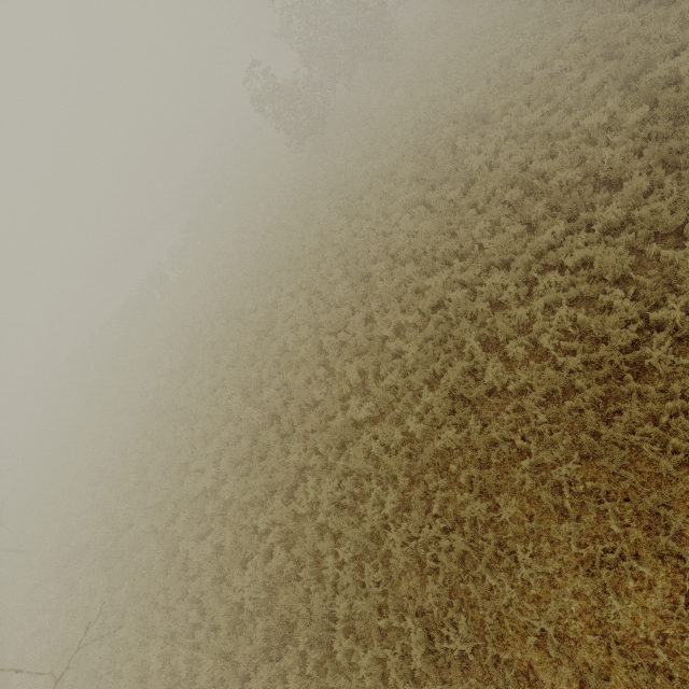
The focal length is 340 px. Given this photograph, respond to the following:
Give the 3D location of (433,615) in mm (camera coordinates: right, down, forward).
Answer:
(1589, 4845, 6164)

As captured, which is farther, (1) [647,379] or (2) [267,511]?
(2) [267,511]

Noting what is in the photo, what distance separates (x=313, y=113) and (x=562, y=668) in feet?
90.9

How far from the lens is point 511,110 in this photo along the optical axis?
11977mm

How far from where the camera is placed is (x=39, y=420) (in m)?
32.0

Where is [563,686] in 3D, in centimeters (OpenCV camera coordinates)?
(306, 477, 481)

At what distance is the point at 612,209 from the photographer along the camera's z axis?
303 inches

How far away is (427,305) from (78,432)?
25.9 m

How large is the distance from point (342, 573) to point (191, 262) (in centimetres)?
2780

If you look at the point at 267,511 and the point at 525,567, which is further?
the point at 267,511

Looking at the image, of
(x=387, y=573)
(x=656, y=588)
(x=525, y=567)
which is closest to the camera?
(x=656, y=588)

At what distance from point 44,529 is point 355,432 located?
20.8 metres

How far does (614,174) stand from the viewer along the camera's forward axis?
26.8 feet

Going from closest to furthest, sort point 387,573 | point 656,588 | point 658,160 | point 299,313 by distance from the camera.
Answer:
point 656,588
point 387,573
point 658,160
point 299,313

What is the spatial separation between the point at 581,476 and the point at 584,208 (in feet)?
19.9

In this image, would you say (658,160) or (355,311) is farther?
(355,311)

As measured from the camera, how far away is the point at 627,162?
8.44 meters

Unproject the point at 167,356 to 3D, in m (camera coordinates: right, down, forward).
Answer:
(-10.43, 0.73, 20.28)

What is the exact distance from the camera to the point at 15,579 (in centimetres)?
1728

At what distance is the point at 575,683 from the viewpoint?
15.6 feet

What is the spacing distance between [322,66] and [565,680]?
29767 mm

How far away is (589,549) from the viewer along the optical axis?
513 cm
